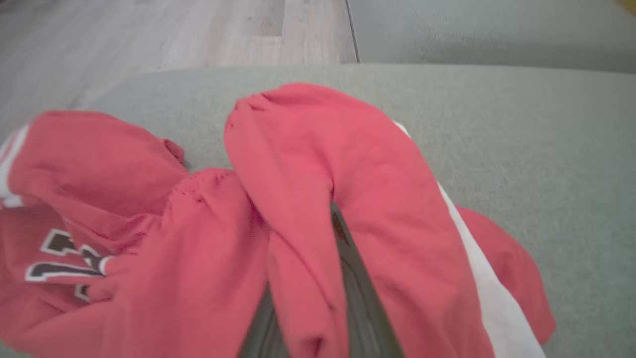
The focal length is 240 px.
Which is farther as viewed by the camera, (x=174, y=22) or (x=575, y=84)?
(x=174, y=22)

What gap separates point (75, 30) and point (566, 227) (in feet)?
5.277

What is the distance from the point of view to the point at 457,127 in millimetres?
215

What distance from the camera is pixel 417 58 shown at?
43.6 cm

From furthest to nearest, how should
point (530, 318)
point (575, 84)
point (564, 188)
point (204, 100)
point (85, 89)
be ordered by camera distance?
point (85, 89), point (575, 84), point (204, 100), point (564, 188), point (530, 318)

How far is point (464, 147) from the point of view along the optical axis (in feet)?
0.662

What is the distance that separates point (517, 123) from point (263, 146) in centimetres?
24.4

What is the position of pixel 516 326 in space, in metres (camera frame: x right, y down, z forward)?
(0.089, 0.061, 0.105)

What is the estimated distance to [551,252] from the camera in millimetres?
155

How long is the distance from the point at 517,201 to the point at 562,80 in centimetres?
22.0

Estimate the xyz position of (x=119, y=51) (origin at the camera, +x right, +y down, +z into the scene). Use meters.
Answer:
(-0.756, -0.525, 0.884)

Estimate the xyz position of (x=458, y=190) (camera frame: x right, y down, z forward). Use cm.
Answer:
(10.4, 0.0, 17.9)

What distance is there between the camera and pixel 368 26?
0.608 metres

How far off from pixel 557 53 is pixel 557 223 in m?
0.449

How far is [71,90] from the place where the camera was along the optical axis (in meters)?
0.779

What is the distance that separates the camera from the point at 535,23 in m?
0.406

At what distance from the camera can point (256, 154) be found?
0.349 feet

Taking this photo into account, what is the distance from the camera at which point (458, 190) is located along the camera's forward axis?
0.587 ft

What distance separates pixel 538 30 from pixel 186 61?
3.267 ft

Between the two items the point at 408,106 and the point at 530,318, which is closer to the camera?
the point at 530,318

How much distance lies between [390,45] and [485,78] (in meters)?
0.289

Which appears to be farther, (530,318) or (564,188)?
(564,188)

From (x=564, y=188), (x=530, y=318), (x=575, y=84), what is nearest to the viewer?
(x=530, y=318)
